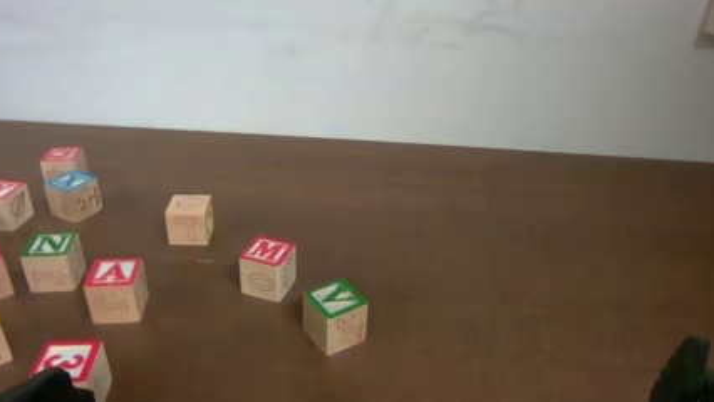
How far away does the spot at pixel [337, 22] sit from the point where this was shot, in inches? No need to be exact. Close to 23 in.
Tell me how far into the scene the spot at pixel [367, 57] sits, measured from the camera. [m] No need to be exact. Estimated at 0.59 m.
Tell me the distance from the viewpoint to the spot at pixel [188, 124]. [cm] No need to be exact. I'd estimate 64 cm.
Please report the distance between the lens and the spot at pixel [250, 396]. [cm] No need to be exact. About 30 cm from the camera.
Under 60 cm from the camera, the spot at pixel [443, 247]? Yes.
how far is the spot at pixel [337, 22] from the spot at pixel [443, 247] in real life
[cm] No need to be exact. It comes to 28 cm.
